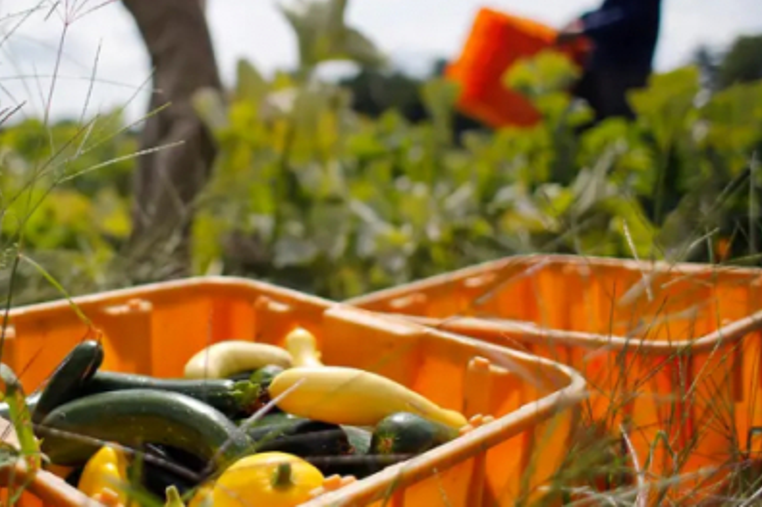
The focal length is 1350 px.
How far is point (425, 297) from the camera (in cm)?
175.5
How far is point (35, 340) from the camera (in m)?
1.504
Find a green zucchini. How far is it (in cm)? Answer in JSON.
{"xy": [139, 426], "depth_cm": 121.7}
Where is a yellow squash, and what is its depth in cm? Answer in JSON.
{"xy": [352, 398], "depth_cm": 127.4}
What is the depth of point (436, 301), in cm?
179.3
